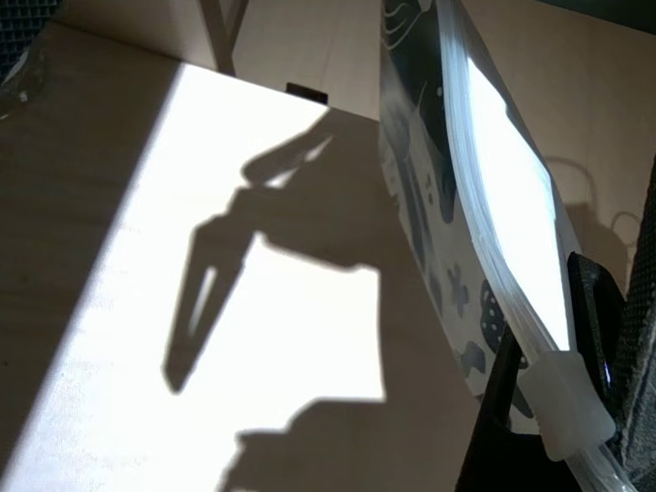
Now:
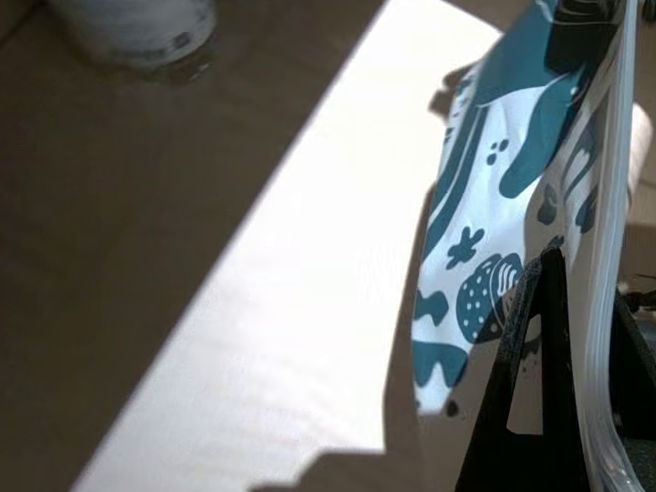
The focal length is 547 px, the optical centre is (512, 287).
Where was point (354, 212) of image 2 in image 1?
[177, 410]
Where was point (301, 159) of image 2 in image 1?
[87, 357]
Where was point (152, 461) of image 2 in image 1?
out of view
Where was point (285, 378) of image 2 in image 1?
out of view
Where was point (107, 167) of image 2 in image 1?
out of view
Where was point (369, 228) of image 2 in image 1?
[201, 427]
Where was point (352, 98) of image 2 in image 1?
[145, 252]
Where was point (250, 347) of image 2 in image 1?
out of view
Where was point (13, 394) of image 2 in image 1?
out of view
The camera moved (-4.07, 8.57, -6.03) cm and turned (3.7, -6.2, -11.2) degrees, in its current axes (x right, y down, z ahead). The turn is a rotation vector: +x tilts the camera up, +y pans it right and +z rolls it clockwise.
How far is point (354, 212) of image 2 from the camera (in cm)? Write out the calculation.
Match in image 1: (177, 410)
Lens distortion: small
Corrected for the turn = (177, 410) rotated by (-3.7, 6.2, 11.2) degrees = (230, 380)
Disparity in y = 380 - 212 = 168 px
Pixels from centre = 380 - 287 = 93 px
Depth = (focal length · move down - pixels from centre · move ahead) / disparity = (547 · 8.57 - 93 · (-6.03)) / 168 = (4687.79 - (-560.79)) / 168 = 5248.58 / 168 = 31.2 cm
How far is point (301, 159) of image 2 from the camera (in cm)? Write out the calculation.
Match in image 1: (87, 357)
Lens distortion: small
Corrected for the turn = (87, 357) rotated by (-3.7, 6.2, 11.2) degrees = (165, 313)
Disparity in y = 313 - 159 = 154 px
Pixels from centre = 313 - 287 = 26 px
Depth = (focal length · move down - pixels from centre · move ahead) / disparity = (547 · 8.57 - 26 · (-6.03)) / 154 = (4687.79 - (-156.78)) / 154 = 4844.57 / 154 = 31.5 cm
